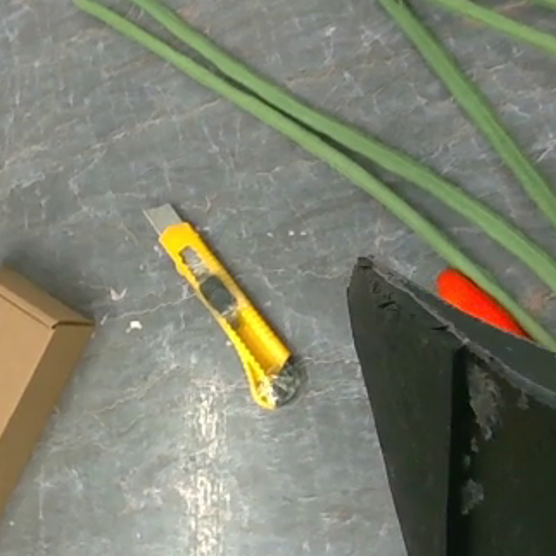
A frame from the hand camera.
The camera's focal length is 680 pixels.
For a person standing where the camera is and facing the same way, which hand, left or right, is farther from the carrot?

Left.

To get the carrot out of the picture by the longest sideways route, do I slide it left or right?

Left.

